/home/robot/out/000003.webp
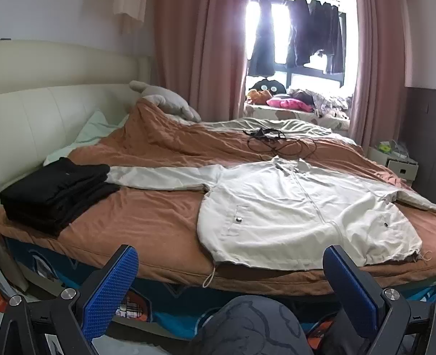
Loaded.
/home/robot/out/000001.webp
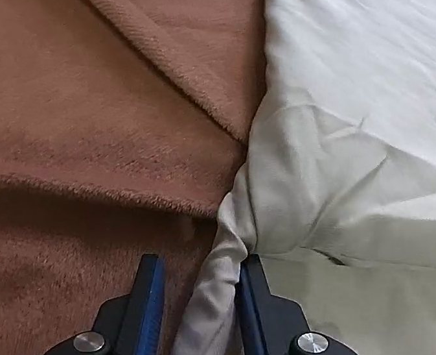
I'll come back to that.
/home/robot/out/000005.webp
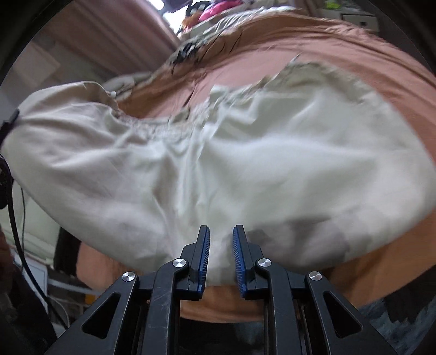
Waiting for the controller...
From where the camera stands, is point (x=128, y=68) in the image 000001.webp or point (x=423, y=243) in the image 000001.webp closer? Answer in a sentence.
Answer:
Checking point (x=128, y=68) in the image 000001.webp against point (x=423, y=243) in the image 000001.webp, the one with less depth is point (x=423, y=243) in the image 000001.webp.
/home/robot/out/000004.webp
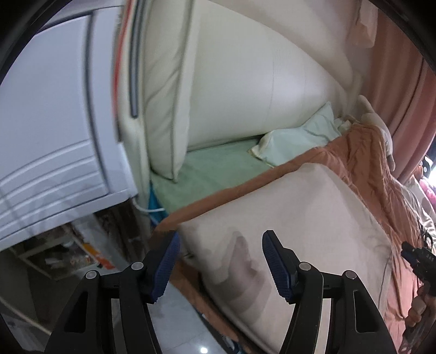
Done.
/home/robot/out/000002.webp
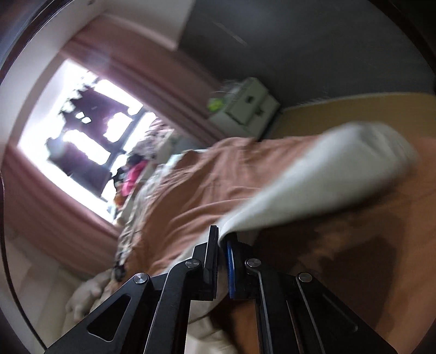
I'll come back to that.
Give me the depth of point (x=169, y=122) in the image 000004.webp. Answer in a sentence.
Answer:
Seen from the camera, point (x=169, y=122) in the image 000004.webp lies at a depth of 0.262 m.
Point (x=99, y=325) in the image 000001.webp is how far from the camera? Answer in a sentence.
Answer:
The camera is separated from point (x=99, y=325) in the image 000001.webp by 0.085 m.
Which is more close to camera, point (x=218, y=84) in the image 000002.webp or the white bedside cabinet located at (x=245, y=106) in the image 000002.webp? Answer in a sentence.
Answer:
Comparing how far point (x=218, y=84) in the image 000002.webp and the white bedside cabinet located at (x=245, y=106) in the image 000002.webp are from the camera, the nearer is the white bedside cabinet located at (x=245, y=106) in the image 000002.webp.
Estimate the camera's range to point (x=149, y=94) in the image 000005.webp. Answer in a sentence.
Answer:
In camera coordinates, point (x=149, y=94) in the image 000005.webp has a depth of 0.772 m.
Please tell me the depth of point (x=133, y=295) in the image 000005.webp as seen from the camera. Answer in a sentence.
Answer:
Seen from the camera, point (x=133, y=295) in the image 000005.webp lies at a depth of 0.062 m.
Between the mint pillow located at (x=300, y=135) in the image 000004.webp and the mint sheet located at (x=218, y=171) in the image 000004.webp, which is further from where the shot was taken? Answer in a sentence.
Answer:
Comparing how far the mint sheet located at (x=218, y=171) in the image 000004.webp and the mint pillow located at (x=300, y=135) in the image 000004.webp are from the camera, the farther is the mint pillow.
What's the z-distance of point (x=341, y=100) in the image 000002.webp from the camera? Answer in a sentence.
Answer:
The distance from the camera to point (x=341, y=100) in the image 000002.webp is 0.836 m.
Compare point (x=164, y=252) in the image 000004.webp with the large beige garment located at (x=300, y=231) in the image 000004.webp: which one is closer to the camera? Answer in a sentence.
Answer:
Measured from the camera, the closer of point (x=164, y=252) in the image 000004.webp and the large beige garment located at (x=300, y=231) in the image 000004.webp is point (x=164, y=252) in the image 000004.webp.
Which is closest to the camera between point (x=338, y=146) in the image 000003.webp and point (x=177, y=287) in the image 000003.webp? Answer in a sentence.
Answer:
Of the two, point (x=338, y=146) in the image 000003.webp and point (x=177, y=287) in the image 000003.webp, the one nearest the camera is point (x=177, y=287) in the image 000003.webp.
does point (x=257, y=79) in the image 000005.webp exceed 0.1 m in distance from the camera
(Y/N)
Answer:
Y
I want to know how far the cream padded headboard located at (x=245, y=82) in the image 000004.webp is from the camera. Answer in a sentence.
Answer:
The estimated depth of the cream padded headboard located at (x=245, y=82) in the image 000004.webp from the camera is 0.337 m.
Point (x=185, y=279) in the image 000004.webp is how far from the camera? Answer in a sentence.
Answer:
Point (x=185, y=279) in the image 000004.webp appears at a camera distance of 0.218 m.
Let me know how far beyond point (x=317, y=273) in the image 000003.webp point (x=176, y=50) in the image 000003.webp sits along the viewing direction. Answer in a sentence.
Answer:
With point (x=317, y=273) in the image 000003.webp set to zero depth, point (x=176, y=50) in the image 000003.webp sits at 1.453 m.
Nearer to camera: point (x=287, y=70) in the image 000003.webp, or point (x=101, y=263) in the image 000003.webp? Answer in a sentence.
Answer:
In the comparison between point (x=287, y=70) in the image 000003.webp and point (x=101, y=263) in the image 000003.webp, the closer to the camera is point (x=101, y=263) in the image 000003.webp.
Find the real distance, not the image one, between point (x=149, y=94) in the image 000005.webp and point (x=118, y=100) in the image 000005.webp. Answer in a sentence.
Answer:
Going straight from point (x=149, y=94) in the image 000005.webp to point (x=118, y=100) in the image 000005.webp covers 0.411 m.
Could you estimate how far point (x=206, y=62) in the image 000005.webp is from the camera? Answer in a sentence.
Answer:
Point (x=206, y=62) in the image 000005.webp appears at a camera distance of 0.638 m.
